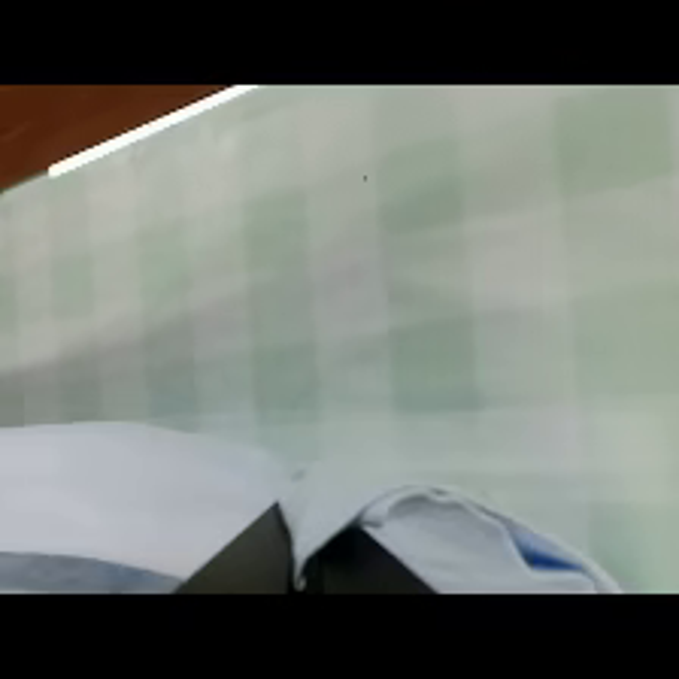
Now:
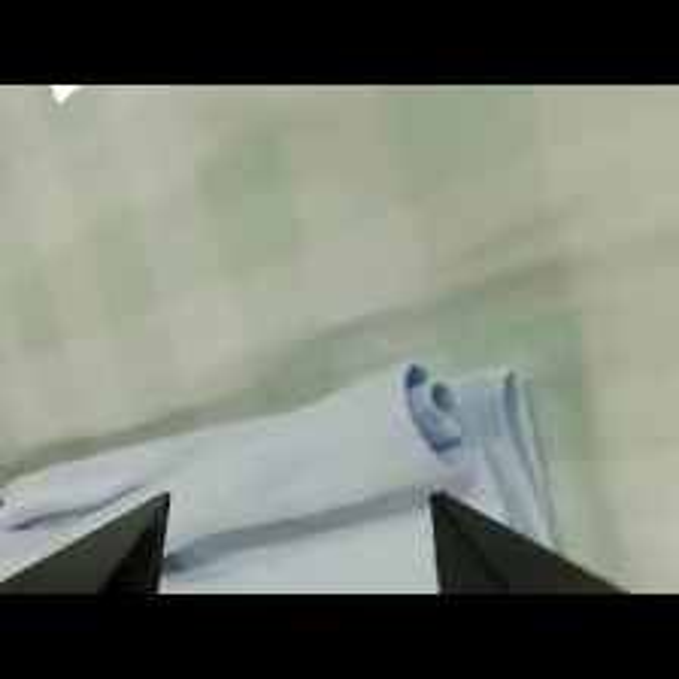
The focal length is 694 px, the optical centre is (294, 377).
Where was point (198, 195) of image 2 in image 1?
[386, 335]
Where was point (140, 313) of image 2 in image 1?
[293, 414]
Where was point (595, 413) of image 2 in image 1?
out of view
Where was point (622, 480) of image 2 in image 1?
out of view
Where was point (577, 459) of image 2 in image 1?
out of view
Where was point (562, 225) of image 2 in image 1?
out of view
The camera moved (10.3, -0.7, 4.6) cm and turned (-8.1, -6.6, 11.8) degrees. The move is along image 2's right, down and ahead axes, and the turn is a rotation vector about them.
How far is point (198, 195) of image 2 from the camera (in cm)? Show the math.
Same point in image 1: (386, 335)
Lens distortion: small
Without the rotation = (386, 335) rotated by (8.1, 6.6, -11.8) degrees = (450, 206)
Shift in x = 450 − 198 = 252 px
Pixels from centre = 450 − 294 = 156 px
Depth = (focal length × move right − pixels from centre × move ahead) / shift = (694 × 10.3 − 156 × 4.6) / 252 = (7148.2 − 717.6) / 252 = 6430.6 / 252 = 25.5 cm
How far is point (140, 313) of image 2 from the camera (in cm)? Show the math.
Same point in image 1: (293, 414)
Lens distortion: small
Without the rotation = (293, 414) rotated by (8.1, 6.6, -11.8) degrees = (370, 307)
Shift in x = 370 − 140 = 230 px
Pixels from centre = 370 − 294 = 76 px
Depth = (focal length × move right − pixels from centre × move ahead) / shift = (694 × 10.3 − 76 × 4.6) / 230 = (7148.2 − 349.6) / 230 = 6798.6 / 230 = 29.6 cm
